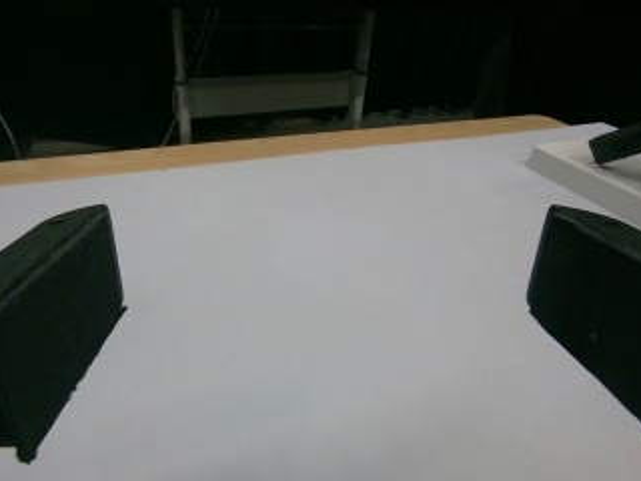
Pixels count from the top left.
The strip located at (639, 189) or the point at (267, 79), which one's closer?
The strip located at (639, 189).
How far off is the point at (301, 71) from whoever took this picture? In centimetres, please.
201.9cm.
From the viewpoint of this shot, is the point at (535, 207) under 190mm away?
No.
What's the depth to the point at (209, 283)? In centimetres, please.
27.9cm.
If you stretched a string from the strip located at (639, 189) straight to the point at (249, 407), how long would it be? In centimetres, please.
39.5cm.
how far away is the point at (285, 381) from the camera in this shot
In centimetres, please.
22.0cm.
